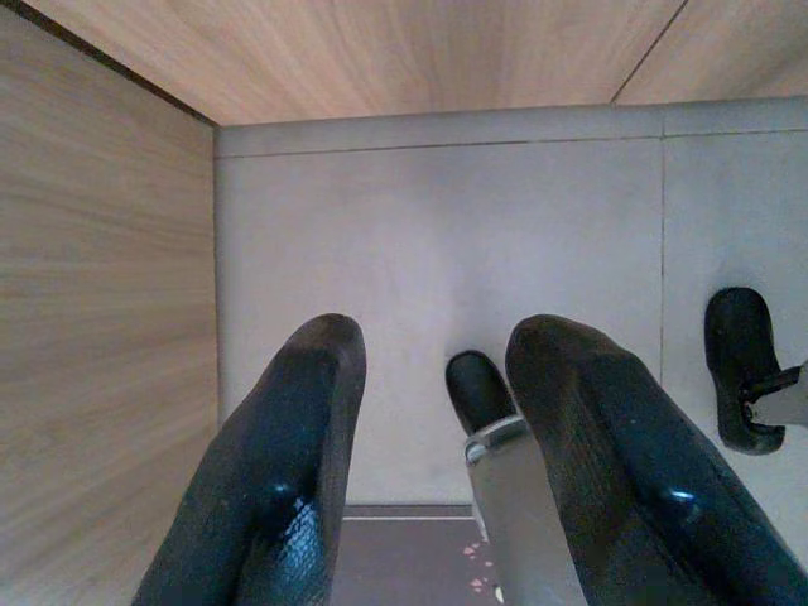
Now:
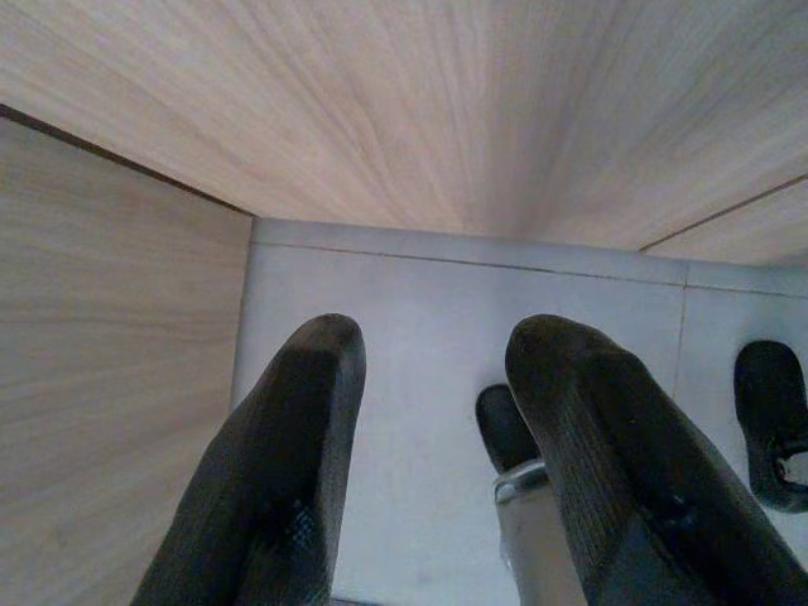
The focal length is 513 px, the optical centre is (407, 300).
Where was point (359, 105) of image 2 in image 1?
out of view
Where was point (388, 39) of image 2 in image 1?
out of view
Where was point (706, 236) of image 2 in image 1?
[677, 47]
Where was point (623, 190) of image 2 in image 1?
out of view
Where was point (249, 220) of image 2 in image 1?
[210, 129]
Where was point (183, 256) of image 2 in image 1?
[143, 155]
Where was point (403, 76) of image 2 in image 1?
out of view
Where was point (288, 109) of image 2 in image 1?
out of view
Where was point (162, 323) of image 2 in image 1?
[130, 223]
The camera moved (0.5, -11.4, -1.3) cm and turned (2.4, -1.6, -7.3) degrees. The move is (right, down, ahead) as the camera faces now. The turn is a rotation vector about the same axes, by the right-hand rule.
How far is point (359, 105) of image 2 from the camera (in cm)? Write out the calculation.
In image 1: out of view, so can't triangulate
Depth ~ 24.6 cm
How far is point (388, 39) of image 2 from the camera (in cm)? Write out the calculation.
In image 1: out of view, so can't triangulate
Depth ~ 18.2 cm
